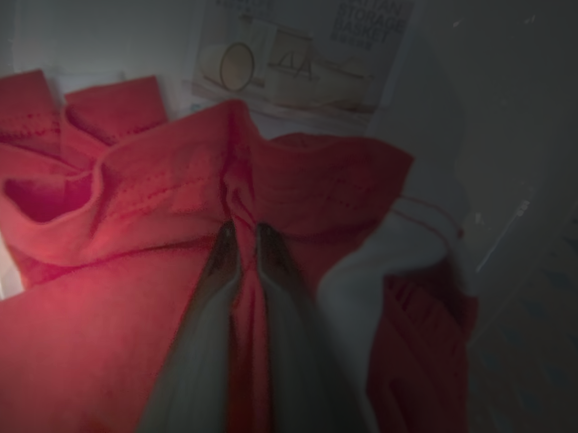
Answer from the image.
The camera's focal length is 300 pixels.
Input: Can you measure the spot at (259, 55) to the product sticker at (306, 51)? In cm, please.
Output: 1.5 cm
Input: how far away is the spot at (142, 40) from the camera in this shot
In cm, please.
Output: 8.9 cm
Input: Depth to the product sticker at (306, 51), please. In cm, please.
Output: 9.2 cm
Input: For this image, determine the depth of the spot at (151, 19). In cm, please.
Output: 8.5 cm
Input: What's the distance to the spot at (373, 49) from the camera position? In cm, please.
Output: 9.2 cm
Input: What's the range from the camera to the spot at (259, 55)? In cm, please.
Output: 9.2 cm
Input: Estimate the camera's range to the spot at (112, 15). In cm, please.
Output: 8.4 cm
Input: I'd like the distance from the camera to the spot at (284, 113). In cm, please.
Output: 10.0 cm
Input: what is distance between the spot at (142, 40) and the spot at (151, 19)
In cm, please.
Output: 0.7 cm
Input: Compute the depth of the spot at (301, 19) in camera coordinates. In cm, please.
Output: 8.8 cm
